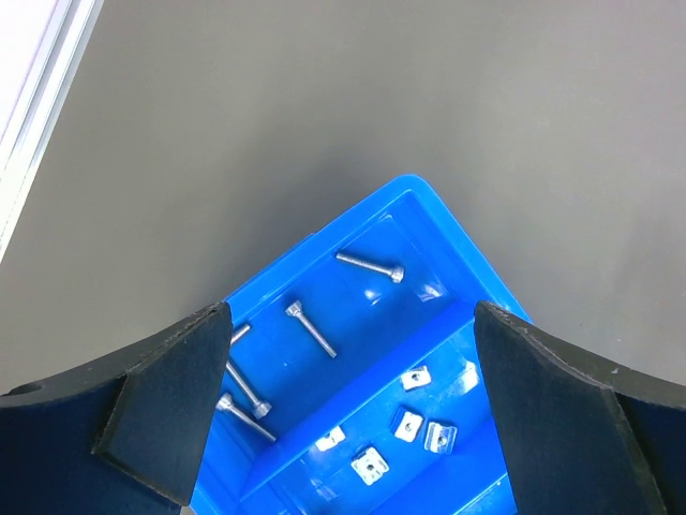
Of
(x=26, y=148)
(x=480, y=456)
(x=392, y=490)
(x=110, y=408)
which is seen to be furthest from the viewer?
(x=26, y=148)

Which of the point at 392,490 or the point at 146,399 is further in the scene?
the point at 392,490

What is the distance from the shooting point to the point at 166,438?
0.10 metres

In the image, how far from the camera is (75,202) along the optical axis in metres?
0.29

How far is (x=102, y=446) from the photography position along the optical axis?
0.244ft

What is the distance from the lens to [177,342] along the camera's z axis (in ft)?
0.35

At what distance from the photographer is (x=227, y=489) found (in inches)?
9.08

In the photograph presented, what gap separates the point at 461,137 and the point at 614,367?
24.8 cm

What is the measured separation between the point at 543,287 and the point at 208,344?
0.853 feet

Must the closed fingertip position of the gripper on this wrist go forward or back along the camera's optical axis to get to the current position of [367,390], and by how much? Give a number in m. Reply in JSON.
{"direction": "forward", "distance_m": 0.110}

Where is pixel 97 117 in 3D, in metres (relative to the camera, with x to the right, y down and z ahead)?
(-0.181, -0.101, 0.298)

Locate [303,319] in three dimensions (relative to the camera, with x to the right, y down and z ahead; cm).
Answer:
(-3.1, 4.2, 28.8)

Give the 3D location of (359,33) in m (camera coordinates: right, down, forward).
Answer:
(0.008, -0.166, 0.307)

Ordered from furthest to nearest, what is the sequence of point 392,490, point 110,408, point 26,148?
point 26,148 > point 392,490 > point 110,408

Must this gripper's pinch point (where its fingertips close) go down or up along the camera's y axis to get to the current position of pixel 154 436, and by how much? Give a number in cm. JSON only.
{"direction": "down", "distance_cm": 2.1}

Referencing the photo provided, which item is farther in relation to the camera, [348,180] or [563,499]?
[348,180]

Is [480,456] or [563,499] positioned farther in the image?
[480,456]

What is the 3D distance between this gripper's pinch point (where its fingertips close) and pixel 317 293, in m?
0.15

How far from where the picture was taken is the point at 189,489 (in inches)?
4.42

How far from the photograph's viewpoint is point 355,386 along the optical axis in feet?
0.91

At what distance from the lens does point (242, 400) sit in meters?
0.29

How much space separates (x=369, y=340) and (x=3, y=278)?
261mm

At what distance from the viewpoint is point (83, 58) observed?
0.30m

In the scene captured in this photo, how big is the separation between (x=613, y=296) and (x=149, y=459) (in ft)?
1.07

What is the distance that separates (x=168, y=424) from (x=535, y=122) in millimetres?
313

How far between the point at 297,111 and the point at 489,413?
258mm

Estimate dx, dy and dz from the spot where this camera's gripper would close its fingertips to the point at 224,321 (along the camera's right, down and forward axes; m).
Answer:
(-0.043, 0.002, -0.006)
